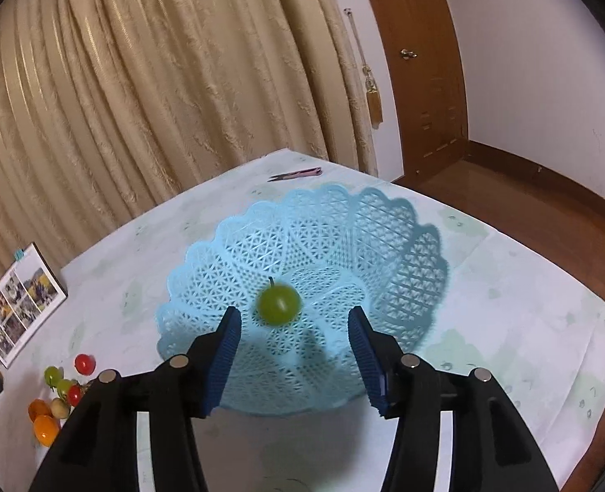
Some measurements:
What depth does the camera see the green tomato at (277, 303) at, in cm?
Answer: ~18.0 cm
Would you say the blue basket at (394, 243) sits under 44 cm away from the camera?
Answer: Yes
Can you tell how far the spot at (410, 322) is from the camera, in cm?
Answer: ~14.3 cm
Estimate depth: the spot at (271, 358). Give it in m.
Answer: ~0.176 m
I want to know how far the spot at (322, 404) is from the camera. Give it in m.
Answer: ~0.104 m
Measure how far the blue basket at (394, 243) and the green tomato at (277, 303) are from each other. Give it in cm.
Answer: ~10.6 cm
